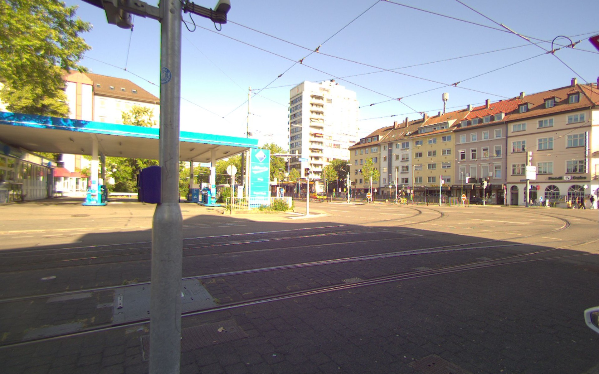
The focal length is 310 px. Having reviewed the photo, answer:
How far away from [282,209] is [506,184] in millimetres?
51398

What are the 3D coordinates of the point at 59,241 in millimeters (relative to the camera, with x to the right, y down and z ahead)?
(-6188, 1277, 7837)

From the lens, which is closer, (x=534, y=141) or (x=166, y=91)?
(x=166, y=91)

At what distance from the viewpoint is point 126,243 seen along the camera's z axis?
729 centimetres

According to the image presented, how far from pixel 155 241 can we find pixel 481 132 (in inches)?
2548

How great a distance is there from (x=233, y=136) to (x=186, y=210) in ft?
23.7

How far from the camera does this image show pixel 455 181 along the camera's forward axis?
6222 centimetres

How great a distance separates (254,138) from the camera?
79.1 feet

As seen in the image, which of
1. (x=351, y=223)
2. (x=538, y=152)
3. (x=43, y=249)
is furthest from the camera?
(x=538, y=152)

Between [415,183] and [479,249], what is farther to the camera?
[415,183]

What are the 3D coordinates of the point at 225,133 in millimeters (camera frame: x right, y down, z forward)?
(-5696, -3972, 22923)

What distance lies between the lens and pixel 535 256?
21.6 ft

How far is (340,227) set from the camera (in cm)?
1114

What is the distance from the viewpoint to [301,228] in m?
10.7

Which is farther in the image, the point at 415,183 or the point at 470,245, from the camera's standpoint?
the point at 415,183

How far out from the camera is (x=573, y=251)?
7.34m

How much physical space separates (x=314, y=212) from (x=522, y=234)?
11642 millimetres

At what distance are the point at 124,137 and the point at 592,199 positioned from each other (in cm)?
5973

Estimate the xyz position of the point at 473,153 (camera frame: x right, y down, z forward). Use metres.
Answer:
(33.40, -6.73, 59.62)

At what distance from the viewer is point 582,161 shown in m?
45.3

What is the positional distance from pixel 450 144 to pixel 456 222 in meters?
56.9

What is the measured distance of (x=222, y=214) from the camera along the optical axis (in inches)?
642

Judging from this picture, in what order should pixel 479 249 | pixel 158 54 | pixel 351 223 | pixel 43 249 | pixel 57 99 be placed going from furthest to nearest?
pixel 57 99 > pixel 351 223 > pixel 479 249 > pixel 43 249 > pixel 158 54
